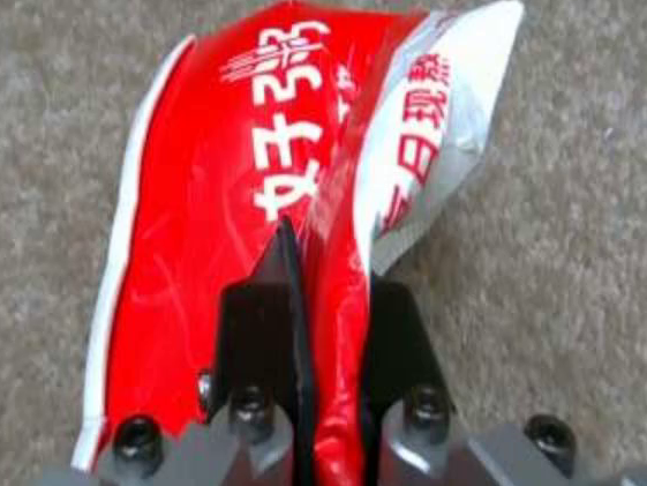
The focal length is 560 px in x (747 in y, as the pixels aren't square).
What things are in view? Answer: A red-and-white wrapper with Chinese writing, a black and grey gripper, and a speckled greyish-brown surface.
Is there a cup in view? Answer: No, there isn't.
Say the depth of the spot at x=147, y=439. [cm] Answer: 8.7 cm.
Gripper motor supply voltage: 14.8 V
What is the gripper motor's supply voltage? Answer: 14.8 V
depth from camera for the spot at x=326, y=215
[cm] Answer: 13.0 cm.
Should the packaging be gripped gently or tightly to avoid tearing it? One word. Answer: Gently
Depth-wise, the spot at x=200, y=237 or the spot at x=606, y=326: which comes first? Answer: The spot at x=200, y=237.
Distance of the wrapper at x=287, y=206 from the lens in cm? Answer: 15.6 cm.
